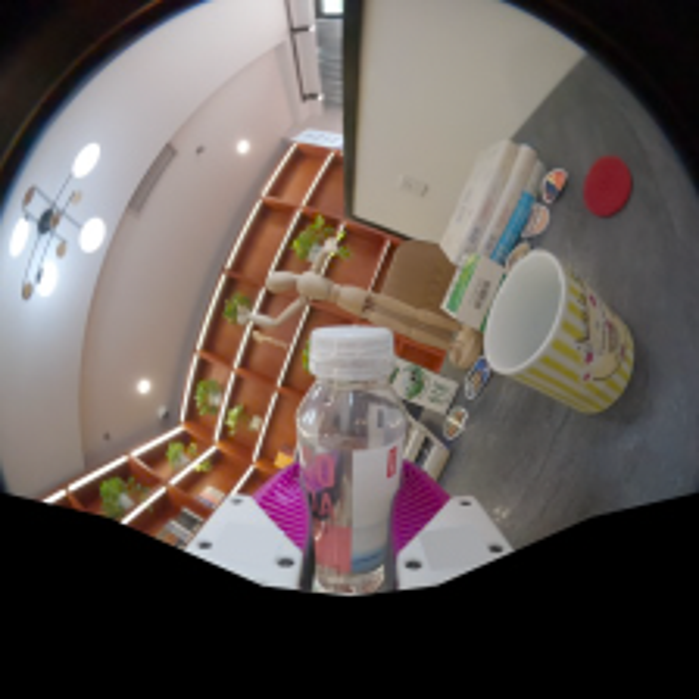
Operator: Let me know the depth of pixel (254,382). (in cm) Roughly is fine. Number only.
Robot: 261
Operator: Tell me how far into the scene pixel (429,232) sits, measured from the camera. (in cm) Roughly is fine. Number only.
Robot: 112
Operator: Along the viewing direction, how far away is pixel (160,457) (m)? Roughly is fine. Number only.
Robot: 2.18
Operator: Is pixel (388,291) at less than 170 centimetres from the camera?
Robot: yes
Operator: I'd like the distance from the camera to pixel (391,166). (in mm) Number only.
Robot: 761
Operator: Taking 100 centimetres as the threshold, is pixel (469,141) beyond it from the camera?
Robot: no
